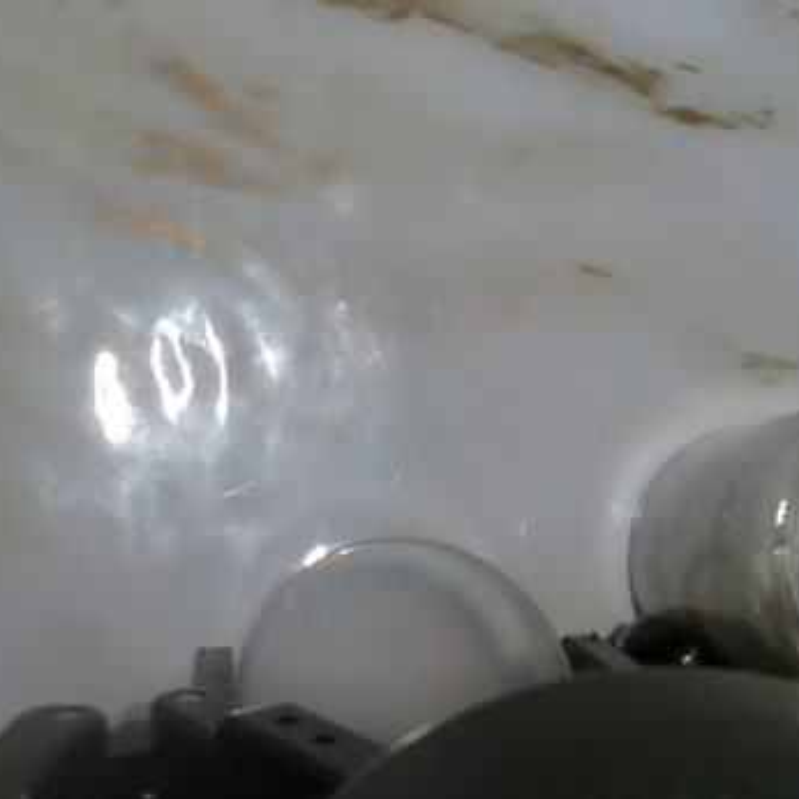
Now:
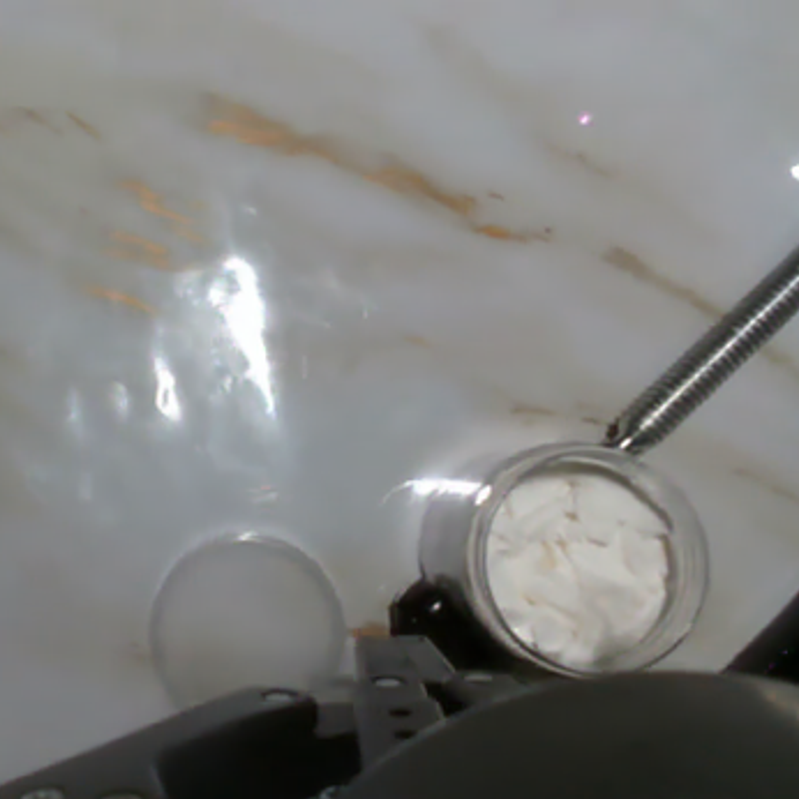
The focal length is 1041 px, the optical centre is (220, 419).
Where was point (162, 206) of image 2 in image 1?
[216, 98]
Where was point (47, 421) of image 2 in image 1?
[62, 410]
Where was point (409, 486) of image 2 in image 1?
[600, 481]
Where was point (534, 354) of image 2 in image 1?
[763, 284]
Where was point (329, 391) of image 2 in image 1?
[472, 349]
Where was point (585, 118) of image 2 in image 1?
out of view
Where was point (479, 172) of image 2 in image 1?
[661, 35]
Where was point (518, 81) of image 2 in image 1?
out of view
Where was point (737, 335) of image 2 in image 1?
out of view
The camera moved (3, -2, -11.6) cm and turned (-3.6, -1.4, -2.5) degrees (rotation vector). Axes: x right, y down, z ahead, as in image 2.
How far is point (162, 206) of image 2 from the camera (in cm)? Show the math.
In image 1: (216, 98)
Lens distortion: small
Without the rotation = (216, 98) rotated by (3.6, 1.4, 2.5) degrees = (257, 25)
Shift in y = 25 - 206 = -181 px
Pixels from centre = 25 - 419 = -394 px
Depth = (focal length * move down - pixels from centre * move ahead) / shift = (1041 * (-2) - (-394) * (-11.6)) / (-181) = (-2082 - 4570.4) / (-181) = -6652.4 / (-181) = 36.8 cm
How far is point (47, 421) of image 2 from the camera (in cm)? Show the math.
In image 1: (62, 410)
Lens distortion: small
Without the rotation = (62, 410) rotated by (3.6, 1.4, 2.5) degrees = (90, 338)
Shift in y = 338 - 421 = -83 px
Pixels from centre = 338 - 419 = -81 px
Depth = (focal length * move down - pixels from centre * move ahead) / shift = (1041 * (-2) - (-81) * (-11.6)) / (-83) = (-2082 - 939.6) / (-83) = -3021.6 / (-83) = 36.4 cm
